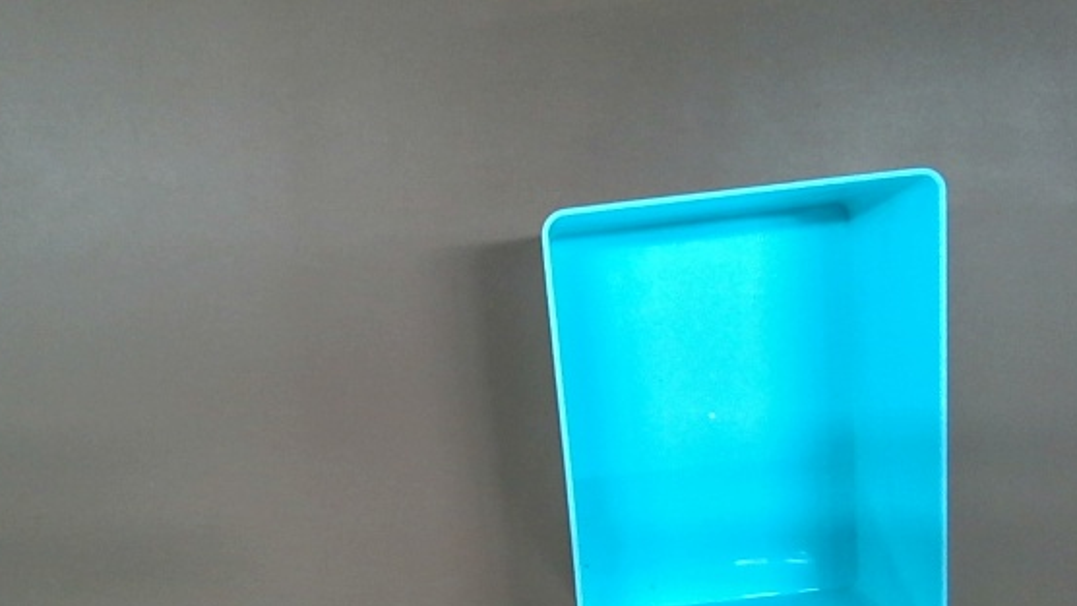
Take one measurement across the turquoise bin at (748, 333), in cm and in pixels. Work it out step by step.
True size ≈ 25.1 cm
Opposite edges: (564, 451), (946, 414)
Size in pixels = √((946 − 564)² + (451 − 414)²) = 384 px
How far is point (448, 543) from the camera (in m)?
0.581
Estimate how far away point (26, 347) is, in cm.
56.4
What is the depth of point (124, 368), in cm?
56.5
